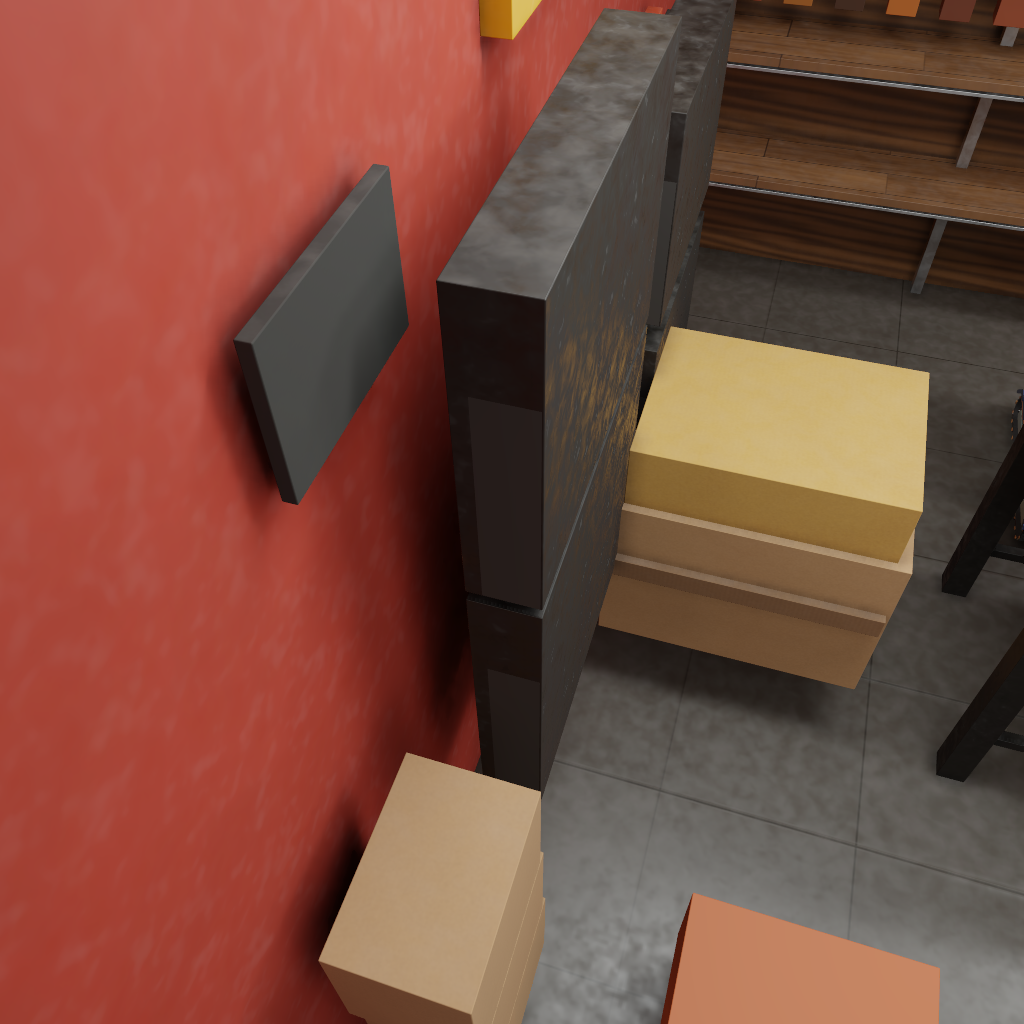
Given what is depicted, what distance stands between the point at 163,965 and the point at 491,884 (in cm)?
46.3

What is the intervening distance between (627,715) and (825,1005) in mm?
953

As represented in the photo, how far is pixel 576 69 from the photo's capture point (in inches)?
50.98

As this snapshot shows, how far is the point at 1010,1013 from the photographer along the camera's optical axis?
83.29 inches

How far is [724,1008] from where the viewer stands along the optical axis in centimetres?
178.0

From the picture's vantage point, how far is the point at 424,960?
4.174ft

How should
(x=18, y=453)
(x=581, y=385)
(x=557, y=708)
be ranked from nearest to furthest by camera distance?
(x=18, y=453) → (x=581, y=385) → (x=557, y=708)

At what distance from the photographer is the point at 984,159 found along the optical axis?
136.13 inches

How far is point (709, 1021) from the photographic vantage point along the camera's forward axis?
1766 mm

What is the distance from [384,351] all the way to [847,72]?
256.5 centimetres

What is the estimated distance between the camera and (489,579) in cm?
135.7

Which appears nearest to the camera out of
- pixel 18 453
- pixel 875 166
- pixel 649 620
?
pixel 18 453

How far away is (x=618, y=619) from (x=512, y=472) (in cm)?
135.4

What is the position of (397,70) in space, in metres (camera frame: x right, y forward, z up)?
(-0.135, 1.111, 0.519)

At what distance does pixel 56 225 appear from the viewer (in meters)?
0.65

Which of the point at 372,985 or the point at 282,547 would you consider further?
the point at 372,985

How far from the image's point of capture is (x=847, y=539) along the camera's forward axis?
201.2 cm

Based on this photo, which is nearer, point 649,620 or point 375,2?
point 375,2

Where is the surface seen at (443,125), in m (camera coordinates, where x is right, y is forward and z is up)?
(-0.093, 1.288, 0.527)

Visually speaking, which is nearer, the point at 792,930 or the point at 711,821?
the point at 792,930

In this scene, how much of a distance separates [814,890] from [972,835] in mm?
445

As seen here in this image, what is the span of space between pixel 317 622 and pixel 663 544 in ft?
3.65

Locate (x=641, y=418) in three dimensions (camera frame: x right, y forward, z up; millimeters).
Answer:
(285, 2080, 206)
